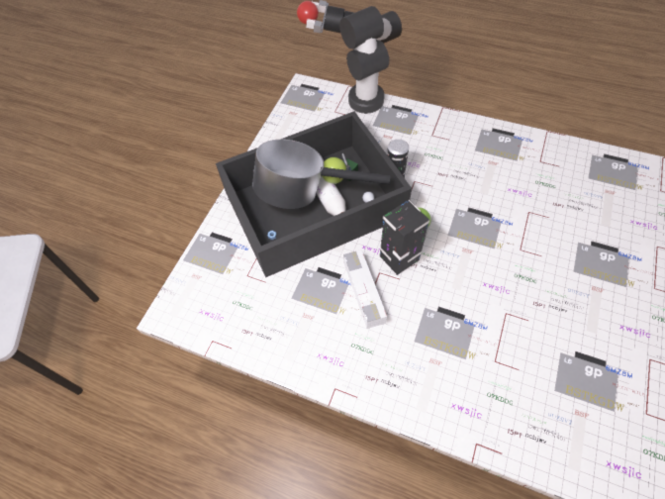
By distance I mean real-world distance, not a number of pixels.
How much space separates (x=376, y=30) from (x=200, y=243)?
0.734m

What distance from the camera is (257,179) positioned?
3.901 feet

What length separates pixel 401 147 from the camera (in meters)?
1.228

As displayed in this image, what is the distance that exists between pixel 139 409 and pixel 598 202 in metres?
1.628

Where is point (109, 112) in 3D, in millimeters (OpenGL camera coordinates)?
(-1195, 734, -2568)

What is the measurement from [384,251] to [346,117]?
1.290 ft

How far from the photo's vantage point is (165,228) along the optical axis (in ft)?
7.103

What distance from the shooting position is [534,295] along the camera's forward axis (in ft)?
3.785

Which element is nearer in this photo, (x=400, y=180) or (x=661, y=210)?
(x=400, y=180)

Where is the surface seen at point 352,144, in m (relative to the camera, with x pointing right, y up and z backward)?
(0.058, 0.302, -1.397)

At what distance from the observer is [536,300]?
3.763 feet

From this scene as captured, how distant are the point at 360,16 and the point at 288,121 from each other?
0.360 m

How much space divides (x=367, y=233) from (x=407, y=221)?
8.11 inches

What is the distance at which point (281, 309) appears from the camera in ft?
3.778

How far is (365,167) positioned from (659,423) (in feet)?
2.906

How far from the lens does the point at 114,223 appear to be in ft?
7.177

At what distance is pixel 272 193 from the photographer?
117.8cm

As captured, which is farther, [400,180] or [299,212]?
[299,212]

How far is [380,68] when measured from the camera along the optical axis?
1374mm

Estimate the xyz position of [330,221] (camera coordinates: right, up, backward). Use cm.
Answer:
(-0.6, 6.6, -113.4)
